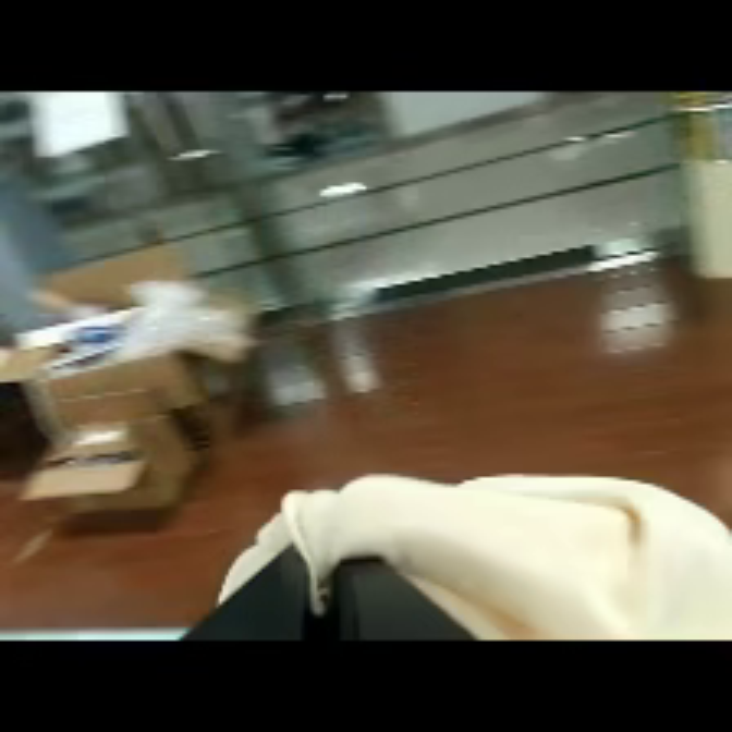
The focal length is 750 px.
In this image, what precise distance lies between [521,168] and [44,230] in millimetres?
1501

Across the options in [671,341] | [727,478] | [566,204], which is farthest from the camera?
[566,204]

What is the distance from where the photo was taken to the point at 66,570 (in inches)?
69.05

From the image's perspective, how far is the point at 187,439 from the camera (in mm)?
2011

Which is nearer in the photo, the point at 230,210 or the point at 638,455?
the point at 638,455

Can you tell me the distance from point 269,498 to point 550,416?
0.663m

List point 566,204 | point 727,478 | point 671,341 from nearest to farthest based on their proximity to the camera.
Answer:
point 727,478, point 671,341, point 566,204

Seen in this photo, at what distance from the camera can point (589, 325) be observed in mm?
1911

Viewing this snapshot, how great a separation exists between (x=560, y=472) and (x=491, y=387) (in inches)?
14.78

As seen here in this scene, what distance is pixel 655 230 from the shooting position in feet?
7.373

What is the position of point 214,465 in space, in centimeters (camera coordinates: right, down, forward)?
(-26.7, 14.9, 193.0)

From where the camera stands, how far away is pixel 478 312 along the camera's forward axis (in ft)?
7.052

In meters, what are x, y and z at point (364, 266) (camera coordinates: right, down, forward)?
(0.160, -0.485, 2.565)

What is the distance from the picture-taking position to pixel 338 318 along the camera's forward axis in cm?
232.8

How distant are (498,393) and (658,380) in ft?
1.143

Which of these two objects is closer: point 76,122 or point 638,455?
point 638,455

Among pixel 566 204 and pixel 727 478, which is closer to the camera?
pixel 727 478

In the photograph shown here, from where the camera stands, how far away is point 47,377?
1.874 meters

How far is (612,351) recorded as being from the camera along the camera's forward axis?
5.858 feet

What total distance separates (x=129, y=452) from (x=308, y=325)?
2.506 feet

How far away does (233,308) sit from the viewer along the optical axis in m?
2.015

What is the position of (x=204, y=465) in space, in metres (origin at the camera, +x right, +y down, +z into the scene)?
(-0.294, 0.150, 1.943)

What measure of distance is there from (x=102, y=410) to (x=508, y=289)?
119.7cm
